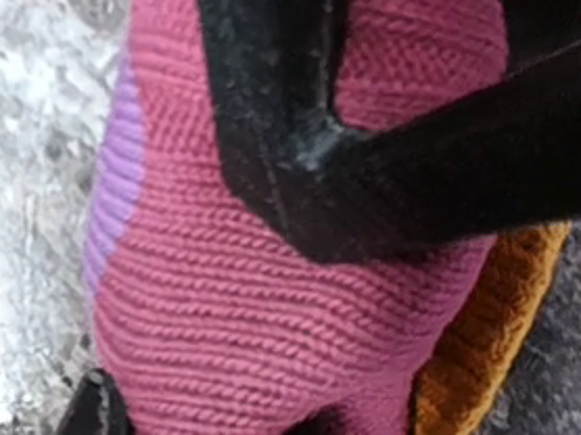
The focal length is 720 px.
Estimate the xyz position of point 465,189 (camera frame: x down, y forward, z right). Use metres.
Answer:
(-0.002, 0.055, 0.014)

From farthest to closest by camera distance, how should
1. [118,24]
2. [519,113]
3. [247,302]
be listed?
[118,24]
[247,302]
[519,113]

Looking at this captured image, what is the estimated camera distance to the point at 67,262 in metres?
0.098

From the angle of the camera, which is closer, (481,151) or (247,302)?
(481,151)

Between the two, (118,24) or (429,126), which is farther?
(118,24)

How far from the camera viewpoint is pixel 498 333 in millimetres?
93

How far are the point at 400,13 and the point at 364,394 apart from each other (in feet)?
0.135

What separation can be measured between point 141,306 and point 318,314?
0.062ft

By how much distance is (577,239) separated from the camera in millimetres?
108

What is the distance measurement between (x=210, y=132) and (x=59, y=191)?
0.033 metres

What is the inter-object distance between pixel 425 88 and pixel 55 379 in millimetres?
68

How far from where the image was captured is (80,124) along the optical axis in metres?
0.095

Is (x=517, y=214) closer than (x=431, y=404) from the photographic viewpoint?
Yes

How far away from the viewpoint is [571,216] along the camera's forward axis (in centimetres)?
5.0

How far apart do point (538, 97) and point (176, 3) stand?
0.041 metres

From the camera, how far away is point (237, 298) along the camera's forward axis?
0.072 metres

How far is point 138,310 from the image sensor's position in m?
0.075

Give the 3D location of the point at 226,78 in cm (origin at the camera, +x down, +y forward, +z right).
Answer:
(-1.2, 6.1, -0.5)

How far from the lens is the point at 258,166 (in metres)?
0.068

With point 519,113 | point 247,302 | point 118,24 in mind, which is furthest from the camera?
point 118,24

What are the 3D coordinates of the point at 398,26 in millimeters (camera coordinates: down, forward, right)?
(-17, 64, 10)

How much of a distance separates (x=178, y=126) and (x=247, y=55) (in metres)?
0.019

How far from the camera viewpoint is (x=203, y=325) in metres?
0.073
